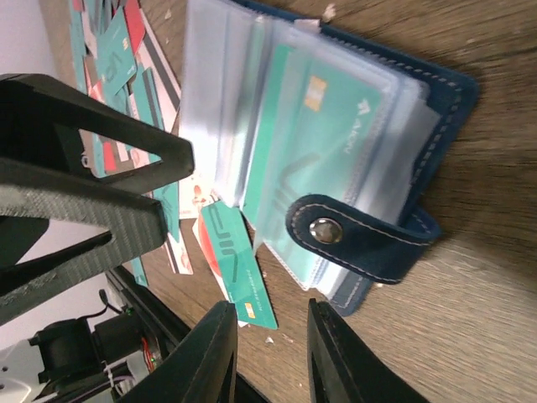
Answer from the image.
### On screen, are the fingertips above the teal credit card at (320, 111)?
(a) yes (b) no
b

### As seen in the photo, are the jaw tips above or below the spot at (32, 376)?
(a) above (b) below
a

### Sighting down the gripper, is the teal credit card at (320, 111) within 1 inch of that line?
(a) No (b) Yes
a

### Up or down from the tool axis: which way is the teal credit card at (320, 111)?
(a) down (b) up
b

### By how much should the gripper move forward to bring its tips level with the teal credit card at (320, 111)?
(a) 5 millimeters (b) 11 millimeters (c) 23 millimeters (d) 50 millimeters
d

